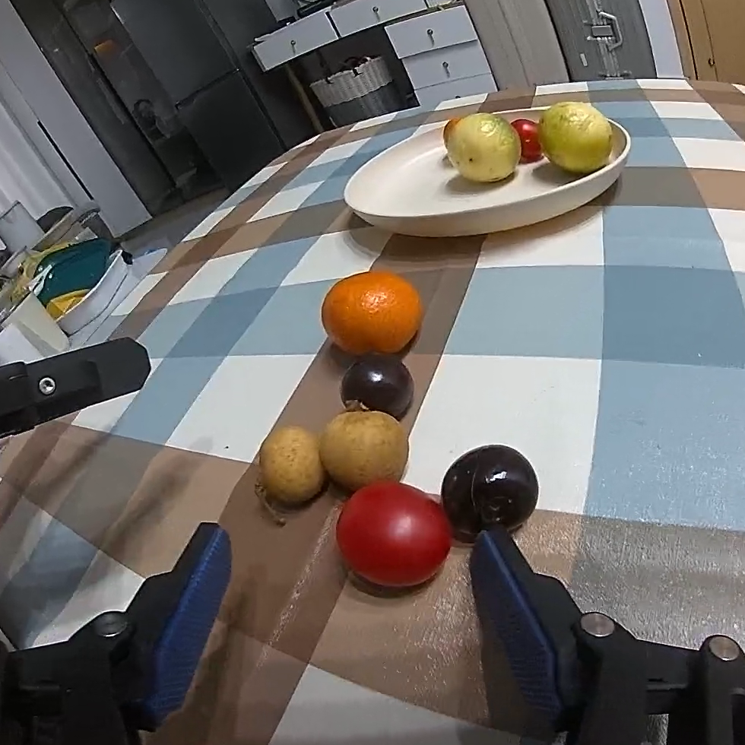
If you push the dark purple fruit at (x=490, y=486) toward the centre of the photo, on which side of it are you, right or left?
Right
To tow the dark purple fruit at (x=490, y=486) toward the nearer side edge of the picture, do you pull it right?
Yes
